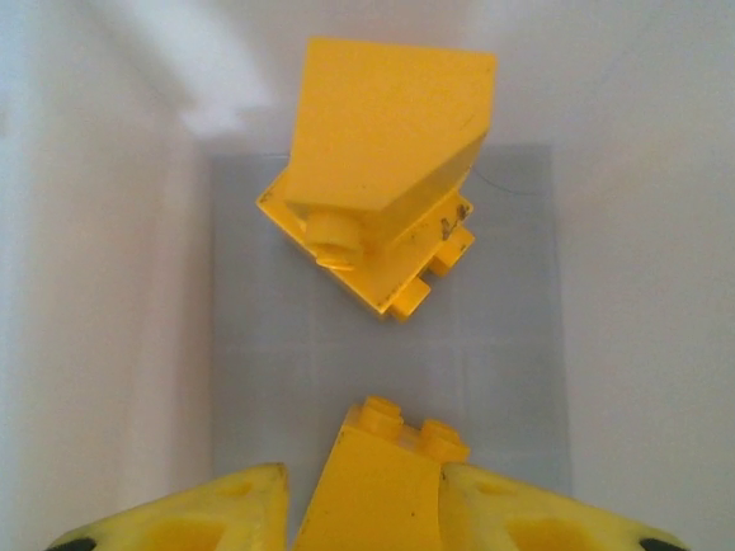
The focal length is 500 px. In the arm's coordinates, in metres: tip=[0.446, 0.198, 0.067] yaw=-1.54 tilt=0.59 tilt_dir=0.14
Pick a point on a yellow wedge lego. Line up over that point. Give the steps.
Yellow wedge lego: at (368, 521)
Where the gripper would land: (369, 474)
Gap right in the picture ≈ 0.000 m
Gap up in the picture ≈ -0.009 m
Picture right, in the arm's axes = (cos(yaw), sin(yaw)) = (cos(-1.54), sin(-1.54)) = (0.031, -1.000)
Picture up, in the arm's axes = (-sin(yaw), cos(yaw)) = (1.000, 0.031)
Move = gap right × picture right + gap up × picture up = 0.000 × (0.031, -1.000) + (-0.009) × (1.000, 0.031) = (-0.009, 0.000) m
Target = tip + move = (0.446, 0.198) + (-0.009, 0.000) = (0.437, 0.198) m
Distance to move = √((-0.009)² + 0.000²) = 0.009 m
Lined up to begin with (within 0.02 m)? 0.009 < 0.02, so yes
